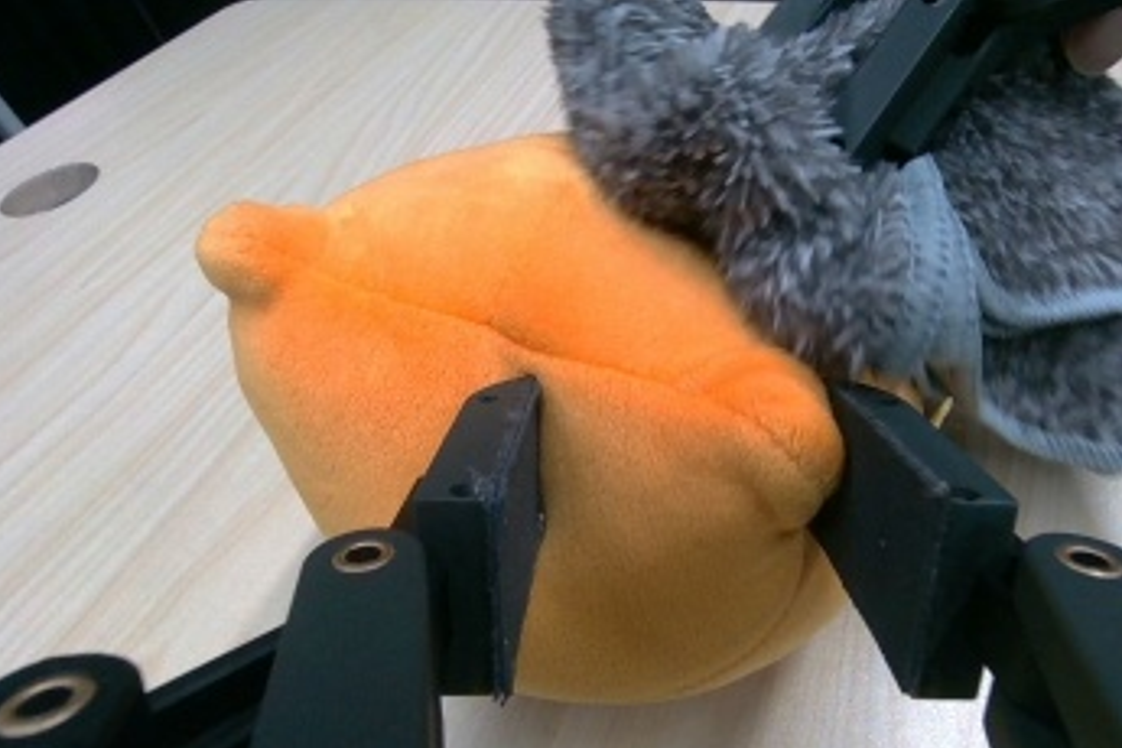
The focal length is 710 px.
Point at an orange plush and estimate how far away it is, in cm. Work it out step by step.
Position in the image: (466, 281)
Endpoints: (338, 200), (765, 666)
Apparent span = √((765 − 338)² + (666 − 200)²) = 632 px
Actual span ≈ 9.6 cm
Depth = focal length × actual span ÷ apparent span = 710 × 9.6 ÷ 632 = 10.8 cm
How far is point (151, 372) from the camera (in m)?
0.27
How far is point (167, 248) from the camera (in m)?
0.32
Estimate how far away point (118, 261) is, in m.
0.32
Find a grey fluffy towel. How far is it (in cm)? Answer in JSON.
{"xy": [980, 265], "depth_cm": 12.2}
